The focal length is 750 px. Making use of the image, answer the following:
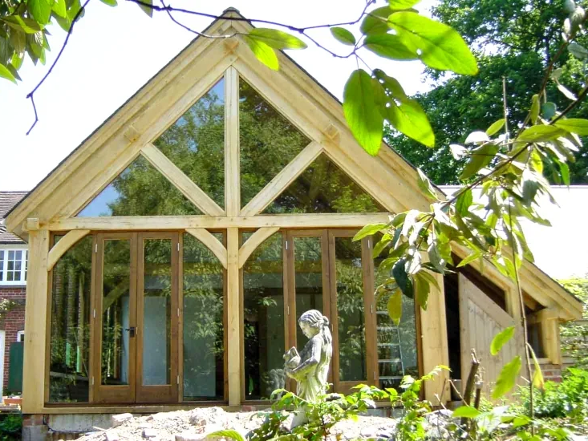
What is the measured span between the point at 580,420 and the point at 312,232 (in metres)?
5.44

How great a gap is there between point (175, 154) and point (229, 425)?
14.6ft

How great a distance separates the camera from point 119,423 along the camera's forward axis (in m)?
9.01

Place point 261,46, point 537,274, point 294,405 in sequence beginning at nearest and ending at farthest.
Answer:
1. point 261,46
2. point 294,405
3. point 537,274

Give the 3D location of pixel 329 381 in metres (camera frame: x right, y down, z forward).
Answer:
(0.49, 2.25, 10.50)

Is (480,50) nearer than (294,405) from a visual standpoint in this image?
No

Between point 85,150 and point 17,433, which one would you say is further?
point 17,433

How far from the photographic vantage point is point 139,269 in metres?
10.6

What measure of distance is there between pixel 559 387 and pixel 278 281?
4.15 m

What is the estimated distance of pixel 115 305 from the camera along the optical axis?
1065 centimetres

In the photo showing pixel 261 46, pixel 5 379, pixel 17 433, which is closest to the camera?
pixel 261 46

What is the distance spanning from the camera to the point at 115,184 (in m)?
10.8

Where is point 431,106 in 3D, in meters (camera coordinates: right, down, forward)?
(4.57, -3.81, 25.01)

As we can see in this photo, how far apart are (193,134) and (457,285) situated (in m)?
4.79

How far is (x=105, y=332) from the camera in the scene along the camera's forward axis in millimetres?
10612

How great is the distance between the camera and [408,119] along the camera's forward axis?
1.10 meters

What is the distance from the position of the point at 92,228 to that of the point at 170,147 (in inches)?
63.9

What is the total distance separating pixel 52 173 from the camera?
10546mm

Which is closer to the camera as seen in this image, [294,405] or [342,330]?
[294,405]

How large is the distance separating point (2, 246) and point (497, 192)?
2445 cm

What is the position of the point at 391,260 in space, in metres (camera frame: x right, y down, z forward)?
(0.22, 0.09, 1.67)

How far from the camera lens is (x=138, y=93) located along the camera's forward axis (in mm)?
10872

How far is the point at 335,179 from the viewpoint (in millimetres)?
10933
